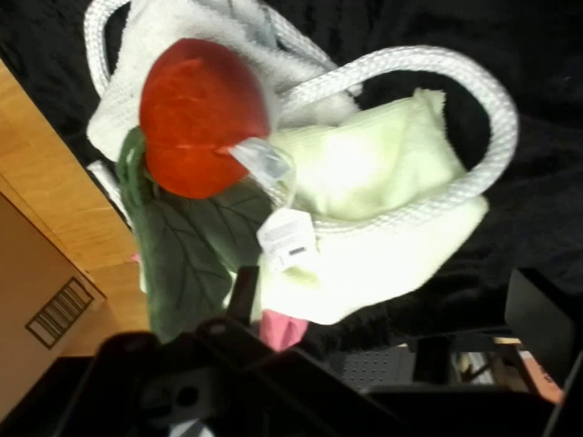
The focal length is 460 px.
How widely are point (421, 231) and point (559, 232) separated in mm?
105

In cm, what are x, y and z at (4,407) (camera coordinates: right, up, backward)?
(-27.6, -18.2, -44.9)

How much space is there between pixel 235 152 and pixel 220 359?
0.428 ft

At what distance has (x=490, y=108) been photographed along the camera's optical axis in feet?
0.853

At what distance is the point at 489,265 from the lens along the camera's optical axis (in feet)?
1.135

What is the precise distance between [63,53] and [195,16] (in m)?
0.167

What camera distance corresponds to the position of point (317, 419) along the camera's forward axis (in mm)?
79

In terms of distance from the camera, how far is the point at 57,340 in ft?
1.659

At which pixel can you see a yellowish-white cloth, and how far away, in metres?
(360, 154), 0.282 metres

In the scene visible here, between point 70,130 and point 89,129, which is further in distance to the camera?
point 70,130

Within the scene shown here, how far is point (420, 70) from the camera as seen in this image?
27.4 cm

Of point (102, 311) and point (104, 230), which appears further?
point (102, 311)

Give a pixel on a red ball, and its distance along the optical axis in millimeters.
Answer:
(199, 116), 214 millimeters

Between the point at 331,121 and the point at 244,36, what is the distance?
74 mm

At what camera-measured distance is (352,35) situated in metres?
0.279

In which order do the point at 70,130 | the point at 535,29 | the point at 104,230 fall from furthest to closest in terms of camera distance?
the point at 104,230 > the point at 70,130 > the point at 535,29

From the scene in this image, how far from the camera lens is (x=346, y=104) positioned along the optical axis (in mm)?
290

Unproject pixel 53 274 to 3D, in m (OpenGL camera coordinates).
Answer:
(-0.265, -0.062, -0.521)

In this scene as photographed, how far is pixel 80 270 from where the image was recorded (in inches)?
21.52

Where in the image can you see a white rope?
(502,124)
